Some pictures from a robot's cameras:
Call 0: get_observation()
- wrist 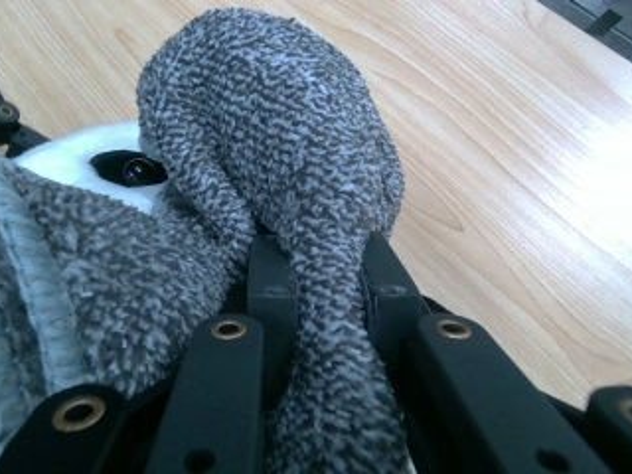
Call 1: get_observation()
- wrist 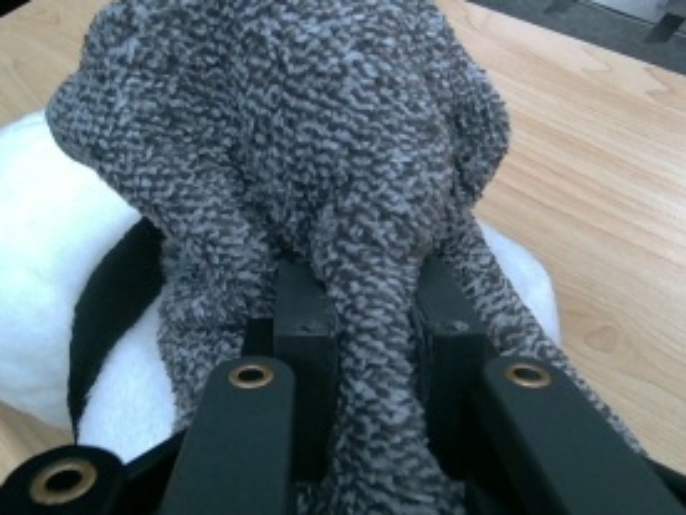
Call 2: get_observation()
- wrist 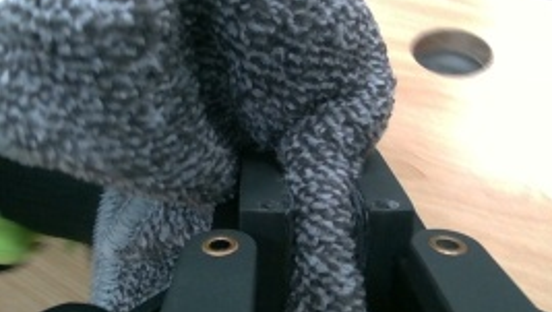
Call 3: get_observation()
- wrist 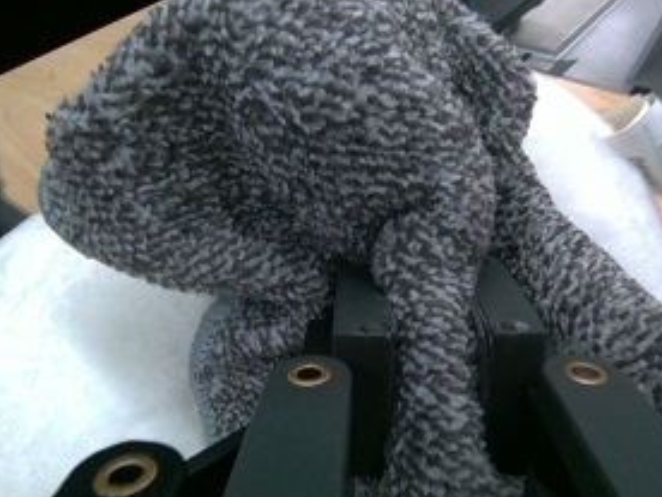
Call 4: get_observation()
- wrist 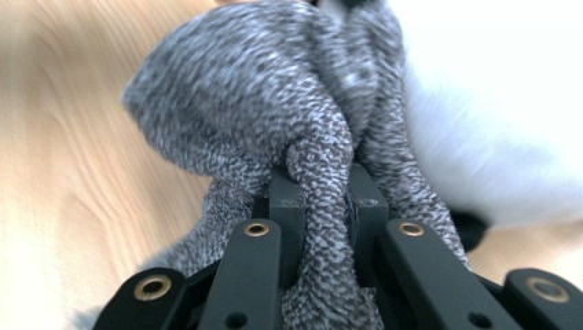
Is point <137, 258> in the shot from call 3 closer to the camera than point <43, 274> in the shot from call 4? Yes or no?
yes
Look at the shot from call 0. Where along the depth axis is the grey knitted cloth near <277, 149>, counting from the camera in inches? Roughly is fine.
4 inches
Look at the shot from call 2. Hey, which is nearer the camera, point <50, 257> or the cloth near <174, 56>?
the cloth near <174, 56>
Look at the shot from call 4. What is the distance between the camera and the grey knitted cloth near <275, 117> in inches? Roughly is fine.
3 inches
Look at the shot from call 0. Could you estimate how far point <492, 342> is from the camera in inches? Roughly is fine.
3 inches
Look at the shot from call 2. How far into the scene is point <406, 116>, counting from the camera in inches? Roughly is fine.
10 inches
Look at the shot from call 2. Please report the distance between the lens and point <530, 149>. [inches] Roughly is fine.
9 inches
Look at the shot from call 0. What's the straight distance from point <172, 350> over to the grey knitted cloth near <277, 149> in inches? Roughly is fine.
2 inches
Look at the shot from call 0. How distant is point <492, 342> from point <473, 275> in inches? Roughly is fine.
6 inches
